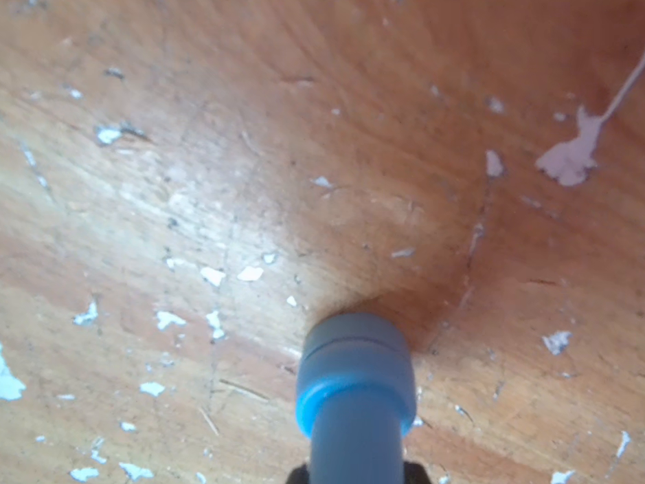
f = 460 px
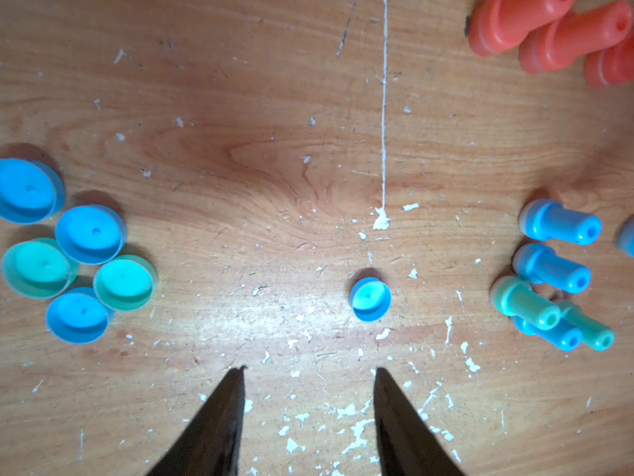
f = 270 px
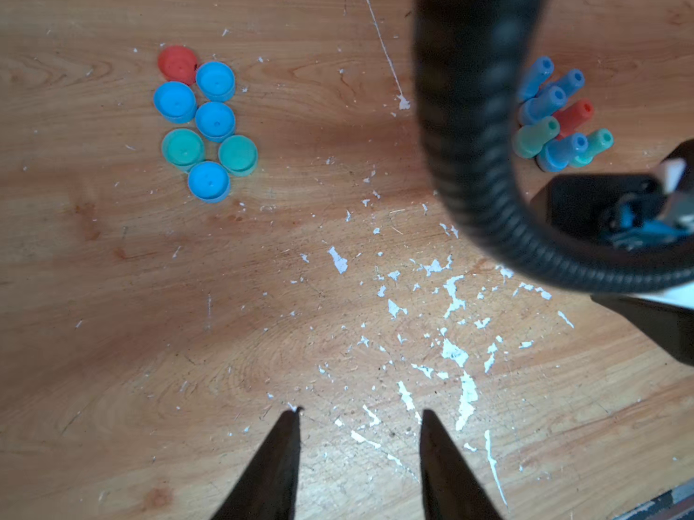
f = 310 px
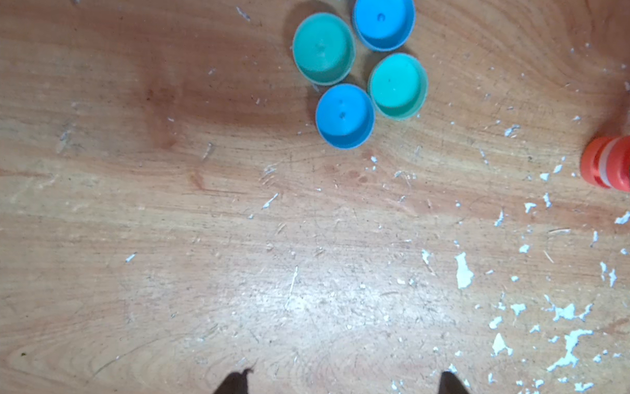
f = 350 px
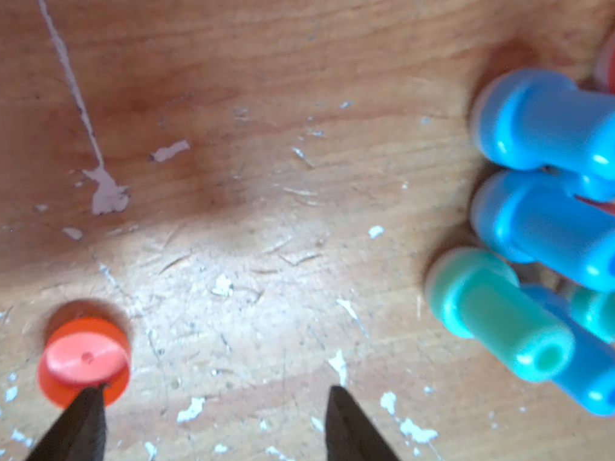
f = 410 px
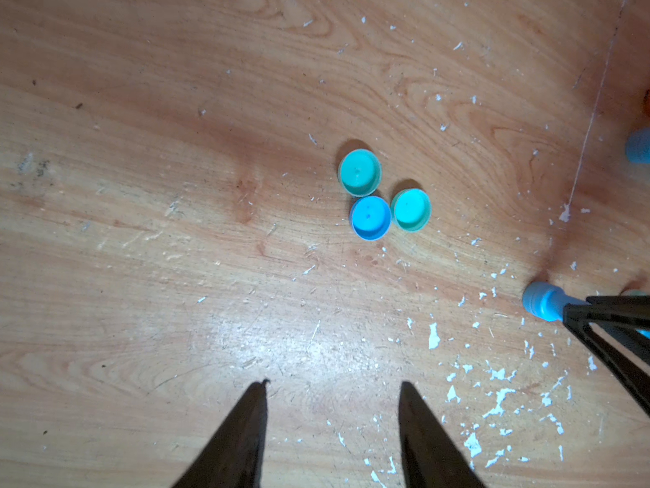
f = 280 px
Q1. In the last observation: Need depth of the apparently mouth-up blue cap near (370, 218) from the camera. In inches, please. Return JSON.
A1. {"estimate_in": 7.2}

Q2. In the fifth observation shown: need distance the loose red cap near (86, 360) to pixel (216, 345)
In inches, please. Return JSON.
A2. {"estimate_in": 1.6}

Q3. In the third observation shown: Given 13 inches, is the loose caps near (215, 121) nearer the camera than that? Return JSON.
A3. {"estimate": true}

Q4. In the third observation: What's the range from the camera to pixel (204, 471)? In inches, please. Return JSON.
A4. {"estimate_in": 7.9}

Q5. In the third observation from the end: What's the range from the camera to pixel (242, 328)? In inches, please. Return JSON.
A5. {"estimate_in": 7.1}

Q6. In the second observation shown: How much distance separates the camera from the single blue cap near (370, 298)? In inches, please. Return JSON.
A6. {"estimate_in": 6.9}

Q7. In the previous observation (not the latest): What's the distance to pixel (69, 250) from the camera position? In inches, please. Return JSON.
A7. {"estimate_in": 4.1}

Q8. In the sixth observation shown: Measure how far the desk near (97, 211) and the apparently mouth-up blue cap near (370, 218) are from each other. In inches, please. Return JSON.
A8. {"estimate_in": 6.0}

